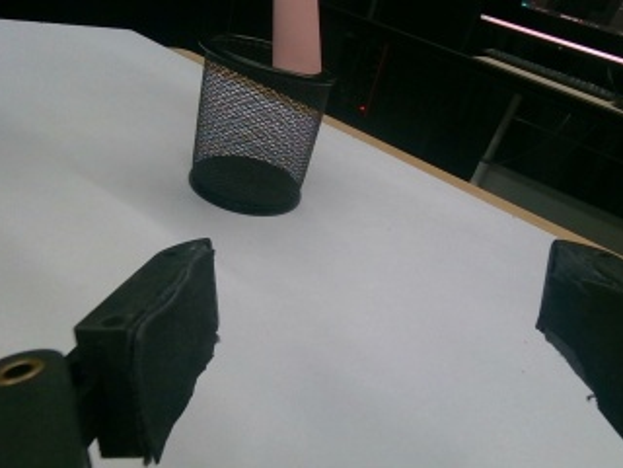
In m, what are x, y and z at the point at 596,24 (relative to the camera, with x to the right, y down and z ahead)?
(0.919, -0.675, 1.290)

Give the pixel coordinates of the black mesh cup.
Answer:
[254,127]

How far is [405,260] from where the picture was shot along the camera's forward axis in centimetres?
29.6

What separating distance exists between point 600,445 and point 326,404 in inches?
5.37

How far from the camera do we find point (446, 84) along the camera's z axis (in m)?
1.647

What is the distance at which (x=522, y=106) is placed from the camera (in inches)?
60.61

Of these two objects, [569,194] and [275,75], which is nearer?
[275,75]

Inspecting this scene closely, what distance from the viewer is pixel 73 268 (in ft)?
0.697

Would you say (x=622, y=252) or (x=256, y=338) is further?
(x=622, y=252)

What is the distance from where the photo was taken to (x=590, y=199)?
1.499 metres

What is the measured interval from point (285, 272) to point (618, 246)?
1.676 meters

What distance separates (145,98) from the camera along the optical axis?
0.431 m

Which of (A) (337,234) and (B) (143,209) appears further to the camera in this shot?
(A) (337,234)

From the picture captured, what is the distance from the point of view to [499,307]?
0.273m

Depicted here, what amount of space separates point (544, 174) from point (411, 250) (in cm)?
152.5

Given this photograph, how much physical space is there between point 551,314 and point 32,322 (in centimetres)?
19.2

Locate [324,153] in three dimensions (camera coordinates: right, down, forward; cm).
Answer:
(1.4, -8.3, 43.5)

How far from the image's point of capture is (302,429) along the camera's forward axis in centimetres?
16.8
